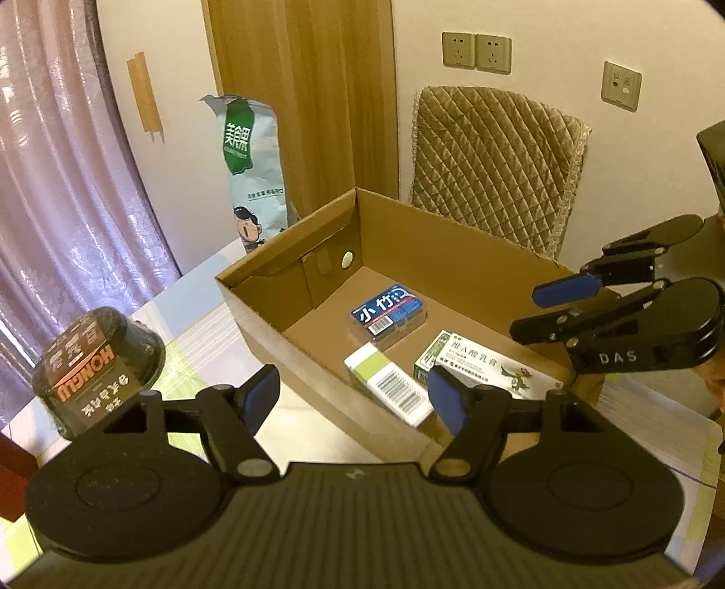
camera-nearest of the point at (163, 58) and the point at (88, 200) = point at (163, 58)
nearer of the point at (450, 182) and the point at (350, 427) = point at (350, 427)
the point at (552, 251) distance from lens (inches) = 25.9
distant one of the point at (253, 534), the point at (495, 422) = point at (495, 422)
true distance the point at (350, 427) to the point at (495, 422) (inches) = 8.9
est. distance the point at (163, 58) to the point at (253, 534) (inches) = 30.7
